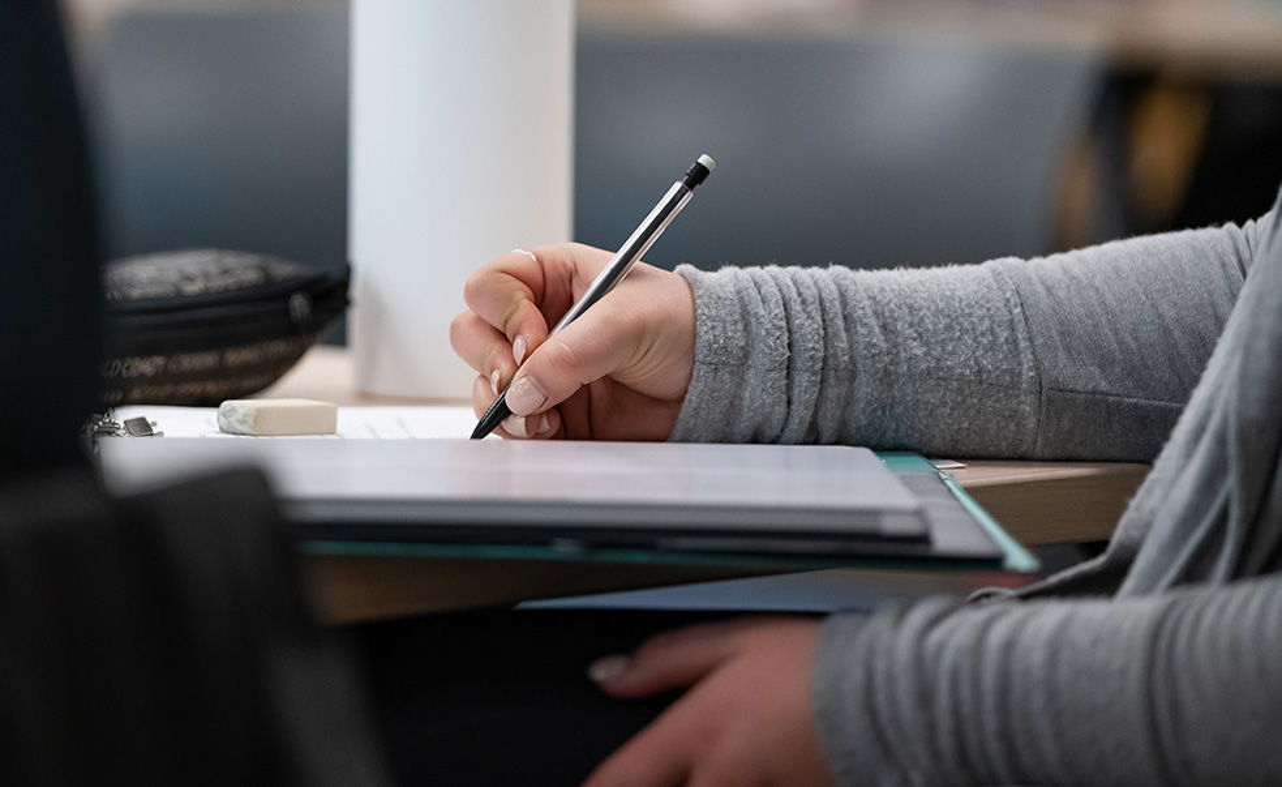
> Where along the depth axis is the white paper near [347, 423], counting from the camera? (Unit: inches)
The camera is 30.6 in from the white paper near [347, 423].
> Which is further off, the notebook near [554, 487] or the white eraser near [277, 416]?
the white eraser
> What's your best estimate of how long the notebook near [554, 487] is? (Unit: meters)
I make the notebook near [554, 487] about 0.274 m.
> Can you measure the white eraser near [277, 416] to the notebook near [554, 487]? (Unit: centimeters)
20.8 cm or so.
